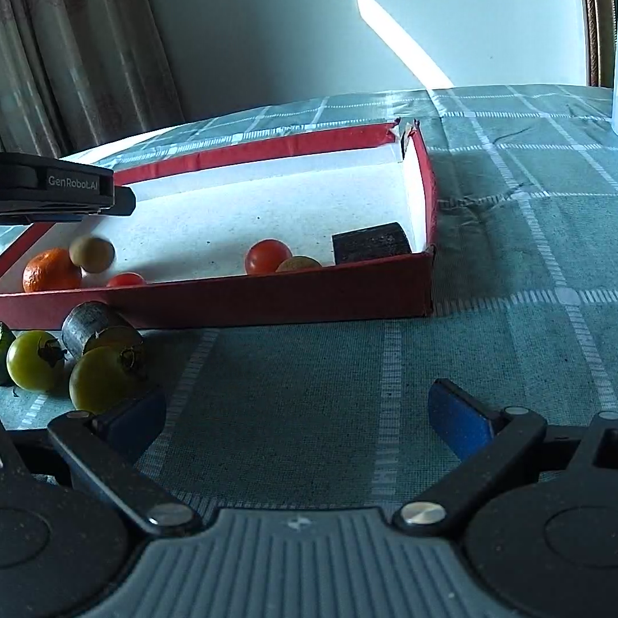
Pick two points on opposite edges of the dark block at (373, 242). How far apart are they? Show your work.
Actual span ~ 3.4 cm
Edges: (333, 249), (406, 237)
Span in the image = sqrt((406 - 333)**2 + (249 - 237)**2) = 74 px
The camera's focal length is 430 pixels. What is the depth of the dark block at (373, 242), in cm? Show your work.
Depth = focal length * actual span / span in the image = 430 * 3.4 / 74 = 19.8 cm
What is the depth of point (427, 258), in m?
0.176
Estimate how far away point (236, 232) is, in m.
0.297
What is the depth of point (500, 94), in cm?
49.4
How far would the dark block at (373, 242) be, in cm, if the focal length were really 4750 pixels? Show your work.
Depth = focal length * actual span / span in the image = 4750 * 3.4 / 74 = 218.2 cm
